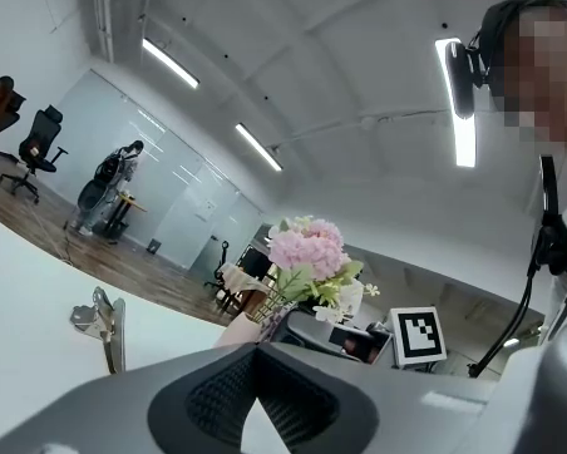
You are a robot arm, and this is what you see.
Pixel (363, 92) is less than 16 ft from camera, true? True or false?
true
Depth to pixel (182, 307), please. Give it in feet.
7
the depth at pixel (404, 144)? Give it in feet.
10
How far back from the lens is pixel (316, 173)? Give it in feet.
15
Report the depth value at pixel (117, 151). Give it in feet.
7
For this image, determine the depth of pixel (104, 193). Give it in feet.
6
What is the distance between pixel (294, 205) and pixel (182, 307), measured point to point? Give it in feet.
12
What is the true 3D distance from pixel (117, 151) to pixel (316, 173)? Give it in feet.
13
